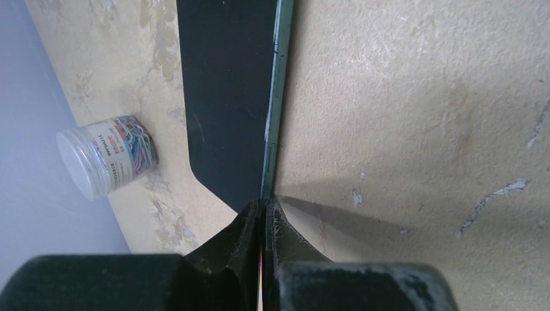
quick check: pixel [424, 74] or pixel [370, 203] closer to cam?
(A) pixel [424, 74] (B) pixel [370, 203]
(A) pixel [424, 74]
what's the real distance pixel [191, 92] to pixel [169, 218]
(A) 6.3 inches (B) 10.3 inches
(A) 6.3 inches
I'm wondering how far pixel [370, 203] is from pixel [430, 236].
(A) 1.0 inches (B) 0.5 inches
(A) 1.0 inches
